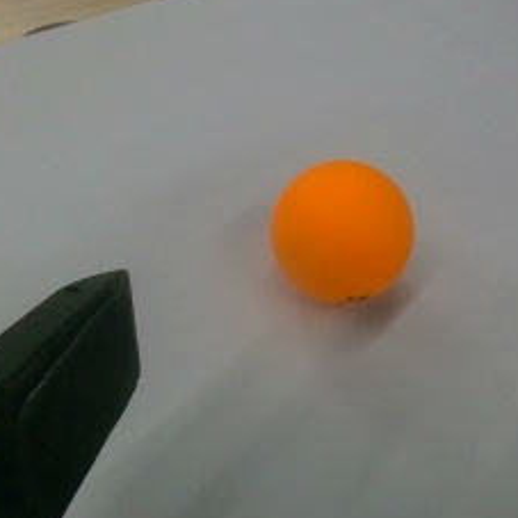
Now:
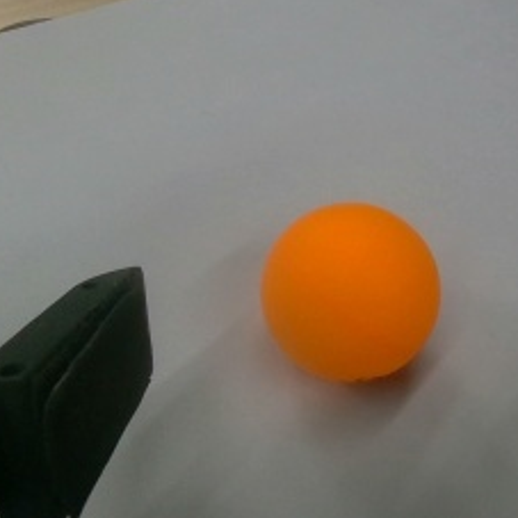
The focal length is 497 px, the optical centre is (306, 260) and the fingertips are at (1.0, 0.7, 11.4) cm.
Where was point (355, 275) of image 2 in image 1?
[346, 214]
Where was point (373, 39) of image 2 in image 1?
[365, 37]
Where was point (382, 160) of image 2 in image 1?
[374, 140]
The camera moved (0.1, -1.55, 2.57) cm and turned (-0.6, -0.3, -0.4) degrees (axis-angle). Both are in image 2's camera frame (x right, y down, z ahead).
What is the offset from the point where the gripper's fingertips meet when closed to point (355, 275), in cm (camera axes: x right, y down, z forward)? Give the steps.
Same point in image 1: (346, 214)
Lens distortion: small
Corrected for the turn = (346, 214) rotated by (0.6, 0.3, 0.4) degrees = (349, 209)
Parallax in y = 209 - 275 = -66 px
Pixels from centre = 209 - 260 = -51 px
Depth = (focal length × move down - pixels from centre × move ahead) / parallax = (497 × (-1.55) - (-51) × 2.57) / (-66) = (-770.35 - (-131.07)) / (-66) = -639.28 / (-66) = 9.7 cm
Right of the camera = (x - centre x) × depth / focal length = (355 - 306) × 9.7 / 497 = 1.0 cm
Down from the camera = (y - centre y) × depth / focal length = (275 - 260) × 9.7 / 497 = 0.3 cm
Offset = (right, down, depth) - fingertips = (1.0, 0.3, 9.7) - (1.0, 0.7, 11.4) = (0.0, -0.4, -1.7) cm
Is that point where the fingertips would close? yes
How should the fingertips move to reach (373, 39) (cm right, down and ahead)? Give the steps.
Same point in image 1: (365, 37)
Lens distortion: small
Corrected for the turn = (365, 37) rotated by (0.6, 0.3, 0.4) degrees = (370, 31)
Parallax in y = 31 - 39 = -8 px, too small to triangulate
Estimated depth ≈ 22.3 cm
Right of the camera = (x - centre x) × depth / focal length = (373 - 306) × 22.3 / 497 = 3.0 cm
Down from the camera = (y - centre y) × depth / focal length = (39 - 260) × 22.3 / 497 = -9.9 cm
Offset = (right, down, depth) - fingertips = (3.0, -9.9, 22.3) - (1.0, 0.7, 11.4) = (2.0, -10.6, 10.9) cm
Is that point where the fingertips would close? no
